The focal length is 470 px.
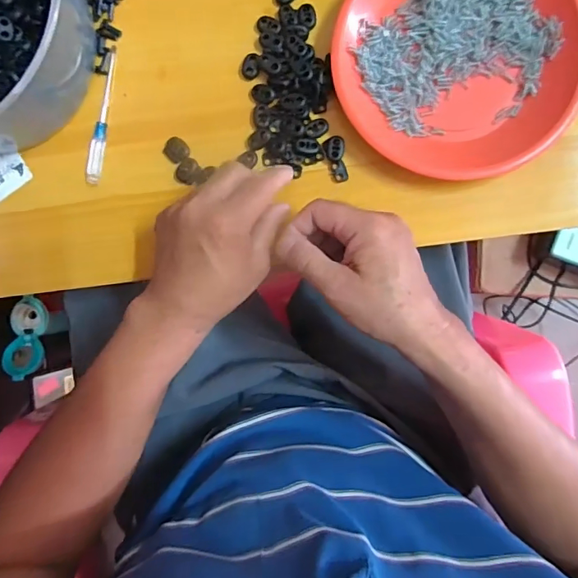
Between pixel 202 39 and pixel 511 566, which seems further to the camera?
pixel 202 39

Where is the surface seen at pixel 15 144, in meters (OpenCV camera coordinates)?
(-0.246, -0.131, 0.420)

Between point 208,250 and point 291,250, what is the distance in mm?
60

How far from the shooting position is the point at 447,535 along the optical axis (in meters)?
0.311

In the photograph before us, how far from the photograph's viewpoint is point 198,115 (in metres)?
0.404

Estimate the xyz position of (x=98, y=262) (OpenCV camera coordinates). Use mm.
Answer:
(-165, -24, 409)

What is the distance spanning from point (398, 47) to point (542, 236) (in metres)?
0.376

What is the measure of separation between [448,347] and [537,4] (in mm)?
284

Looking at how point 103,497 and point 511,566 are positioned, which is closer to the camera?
point 511,566

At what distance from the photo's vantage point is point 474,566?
0.953ft

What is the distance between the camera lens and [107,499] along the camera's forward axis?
366mm

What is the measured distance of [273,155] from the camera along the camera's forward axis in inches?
15.28

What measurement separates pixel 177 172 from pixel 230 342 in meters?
0.191

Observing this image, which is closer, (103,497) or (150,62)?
(103,497)

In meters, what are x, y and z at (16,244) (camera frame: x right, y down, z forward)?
(-0.242, -0.041, 0.420)

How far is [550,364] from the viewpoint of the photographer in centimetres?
39.2

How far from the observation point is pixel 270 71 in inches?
14.99

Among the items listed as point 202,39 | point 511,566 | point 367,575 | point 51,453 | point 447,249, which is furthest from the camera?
point 447,249

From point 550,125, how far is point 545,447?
24.0cm

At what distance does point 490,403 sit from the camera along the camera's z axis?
0.319 metres

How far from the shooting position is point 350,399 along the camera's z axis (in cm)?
47.3

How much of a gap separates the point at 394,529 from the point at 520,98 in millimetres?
338

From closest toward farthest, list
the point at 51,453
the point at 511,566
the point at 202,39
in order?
1. the point at 511,566
2. the point at 51,453
3. the point at 202,39
